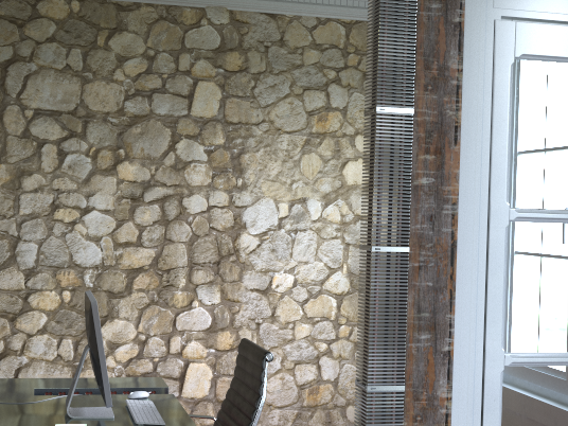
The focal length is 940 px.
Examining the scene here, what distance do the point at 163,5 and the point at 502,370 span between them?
3451mm

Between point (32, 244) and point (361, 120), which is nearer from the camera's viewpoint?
point (32, 244)

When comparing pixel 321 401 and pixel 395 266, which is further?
pixel 321 401

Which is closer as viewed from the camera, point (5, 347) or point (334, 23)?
point (5, 347)

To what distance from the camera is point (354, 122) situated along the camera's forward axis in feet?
19.0

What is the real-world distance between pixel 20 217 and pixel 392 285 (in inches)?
123

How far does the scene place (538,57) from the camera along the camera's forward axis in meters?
2.83

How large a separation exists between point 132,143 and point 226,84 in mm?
664

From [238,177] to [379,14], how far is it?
2986mm

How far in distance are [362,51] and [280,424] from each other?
2.34 m

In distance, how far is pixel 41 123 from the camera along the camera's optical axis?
5.32m

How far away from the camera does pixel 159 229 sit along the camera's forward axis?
5498 millimetres

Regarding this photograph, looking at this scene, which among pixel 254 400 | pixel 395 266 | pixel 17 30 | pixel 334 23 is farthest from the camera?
pixel 334 23

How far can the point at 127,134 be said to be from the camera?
5440 millimetres

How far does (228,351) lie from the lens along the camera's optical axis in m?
5.61

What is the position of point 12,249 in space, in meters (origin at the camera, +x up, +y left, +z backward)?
(-0.21, 1.54, -5.28)

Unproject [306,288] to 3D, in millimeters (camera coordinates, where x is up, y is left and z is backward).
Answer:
(-463, -138, -5734)

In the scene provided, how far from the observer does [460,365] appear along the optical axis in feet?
9.07

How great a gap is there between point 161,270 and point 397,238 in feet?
9.85

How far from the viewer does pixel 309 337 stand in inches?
226

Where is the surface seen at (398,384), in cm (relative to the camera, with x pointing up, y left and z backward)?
(-49, -33, -270)

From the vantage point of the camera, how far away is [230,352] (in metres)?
5.61

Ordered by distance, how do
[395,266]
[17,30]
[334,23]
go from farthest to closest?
[334,23]
[17,30]
[395,266]
